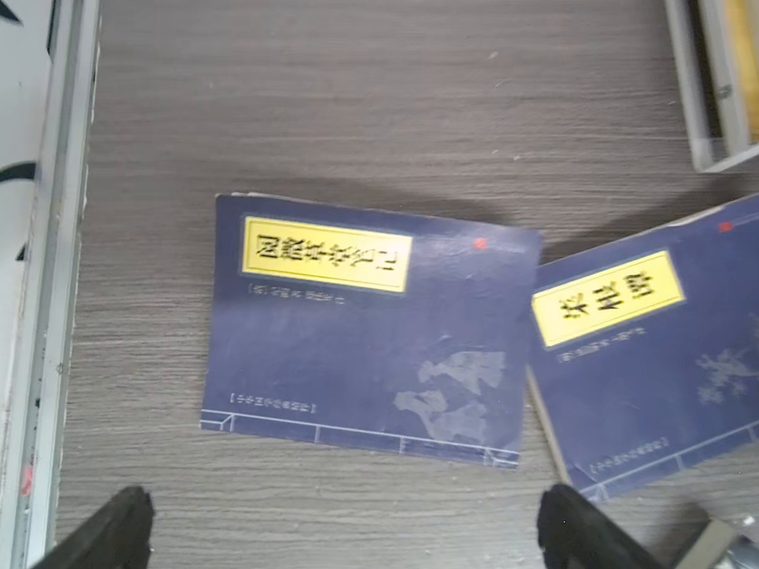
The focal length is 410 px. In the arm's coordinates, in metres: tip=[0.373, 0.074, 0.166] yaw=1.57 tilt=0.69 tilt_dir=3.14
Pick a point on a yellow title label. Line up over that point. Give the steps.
Yellow title label: at (358, 258)
Where the gripper would land: (337, 435)
Offset right in the image ≈ 0.012 m
Offset up in the image ≈ 0.092 m
Image right, in the arm's axes = (cos(yaw), sin(yaw)) = (cos(1.57), sin(1.57)) = (0.001, 1.000)
Image up, in the arm's axes = (-sin(yaw), cos(yaw)) = (-1.000, 0.001)
Move = offset right · image right + offset up · image up = 0.012 · (0.001, 1.000) + 0.092 · (-1.000, 0.001) = (-0.092, 0.012) m
Goal = tip + move = (0.373, 0.074) + (-0.092, 0.012) = (0.281, 0.086) m
Length of the move = √((-0.092)² + 0.012²) = 0.093 m
Already lined up (within 0.02 m)? 0.093 ≥ 0.02, so no
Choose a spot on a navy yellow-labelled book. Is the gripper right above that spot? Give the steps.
Navy yellow-labelled book: at (371, 311)
Where the gripper would land: (337, 435)
Offset right in the image ≈ 0.020 m
Offset up in the image ≈ 0.065 m
Image right, in the arm's axes = (cos(yaw), sin(yaw)) = (cos(1.57), sin(1.57)) = (0.001, 1.000)
Image up, in the arm's axes = (-sin(yaw), cos(yaw)) = (-1.000, 0.001)
Move = offset right · image right + offset up · image up = 0.020 · (0.001, 1.000) + 0.065 · (-1.000, 0.001) = (-0.065, 0.020) m
Goal = tip + move = (0.373, 0.074) + (-0.065, 0.020) = (0.308, 0.094) m
Length of the move = √((-0.065)² + 0.020²) = 0.068 m
Lined up (within 0.02 m)? 0.068 ≥ 0.02, so no
